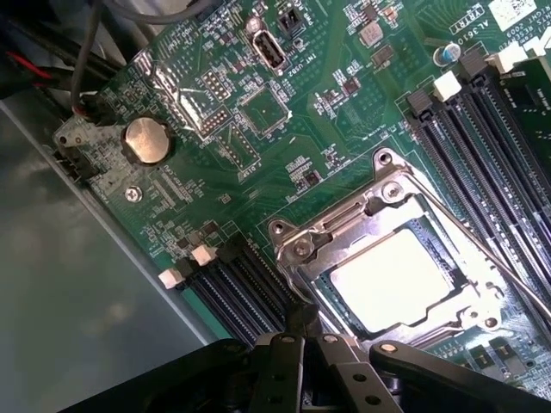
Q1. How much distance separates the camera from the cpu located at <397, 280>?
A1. 15.1 cm

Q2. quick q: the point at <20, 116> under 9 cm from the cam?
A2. No

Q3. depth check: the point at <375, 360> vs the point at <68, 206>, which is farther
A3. The point at <68, 206>

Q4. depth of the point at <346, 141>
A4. 14.3 cm

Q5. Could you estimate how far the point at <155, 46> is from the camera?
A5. 14.1 cm

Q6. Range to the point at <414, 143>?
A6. 14.1 cm

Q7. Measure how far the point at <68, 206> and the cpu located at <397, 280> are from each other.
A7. 15.4 cm

